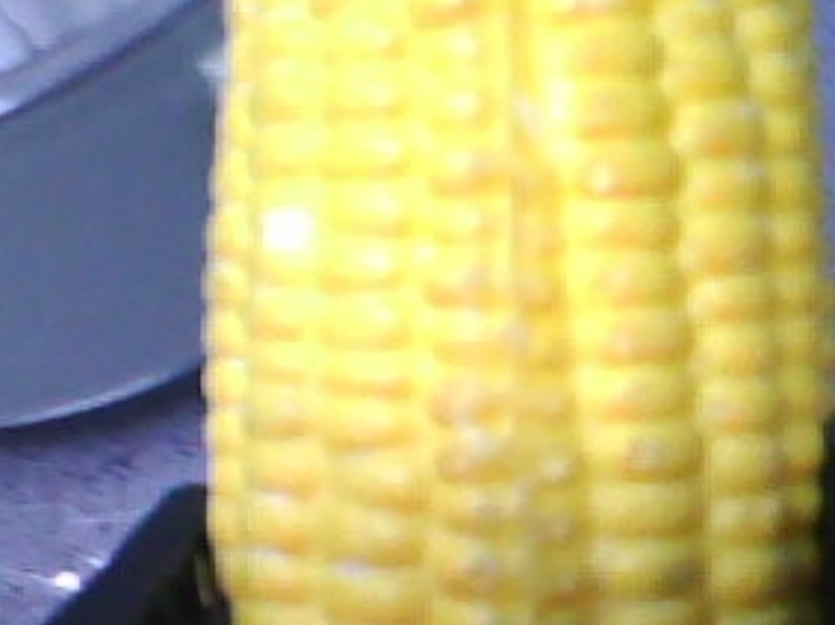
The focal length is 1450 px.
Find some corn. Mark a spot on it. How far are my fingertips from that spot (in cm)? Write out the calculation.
Where the fingertips would meet: at (532, 588), depth ≈ 11.7 cm
Corn: at (520, 296), depth ≈ 9.1 cm
Forward = object depth - fingertip depth = 9.1 - 11.7 = -2.6 cm
Right of the fingertips ≈ -0.1 cm
Down from the fingertips ≈ -2.5 cm
Straight-line distance = √(forward² + right² + down²) = √((-2.6)² + (-0.1)² + (-2.5)²) = 3.6 cm
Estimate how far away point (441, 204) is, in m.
0.092
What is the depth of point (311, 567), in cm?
9.2
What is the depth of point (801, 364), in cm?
10.0
